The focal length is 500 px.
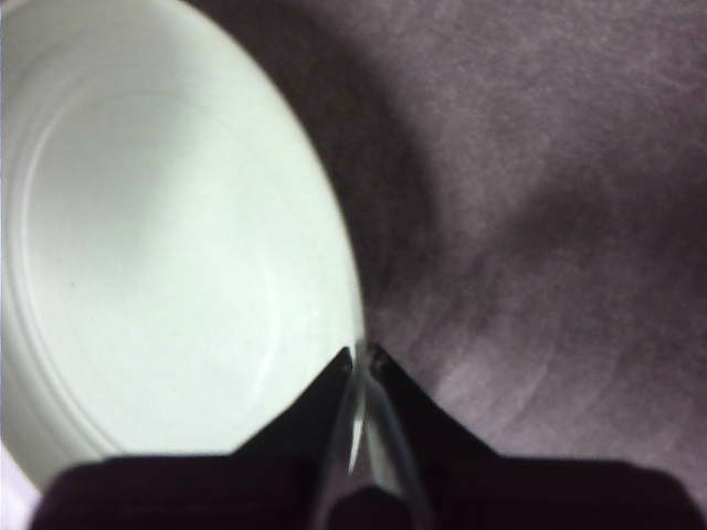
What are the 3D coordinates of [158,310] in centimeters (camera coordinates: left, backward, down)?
(7.4, -18.1, 1.7)

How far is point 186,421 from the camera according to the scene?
18.7cm

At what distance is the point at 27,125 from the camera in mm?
184

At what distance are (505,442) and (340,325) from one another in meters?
0.059

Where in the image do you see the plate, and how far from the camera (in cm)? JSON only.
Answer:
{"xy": [166, 253], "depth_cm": 17.4}

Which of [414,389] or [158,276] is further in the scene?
[158,276]

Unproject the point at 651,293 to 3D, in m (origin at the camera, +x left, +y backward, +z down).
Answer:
(-0.070, -0.122, 0.007)

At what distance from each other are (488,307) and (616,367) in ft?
0.115

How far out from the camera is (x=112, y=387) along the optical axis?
19.8 cm

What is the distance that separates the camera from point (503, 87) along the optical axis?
0.127m

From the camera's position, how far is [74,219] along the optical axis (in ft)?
0.615

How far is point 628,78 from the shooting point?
0.115 metres

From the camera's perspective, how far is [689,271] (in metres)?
0.118

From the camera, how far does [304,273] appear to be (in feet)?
0.510

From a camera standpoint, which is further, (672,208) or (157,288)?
(157,288)

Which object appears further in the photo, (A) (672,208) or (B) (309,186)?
(B) (309,186)

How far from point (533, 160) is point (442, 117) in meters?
0.026

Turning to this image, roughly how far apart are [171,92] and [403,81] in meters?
0.076
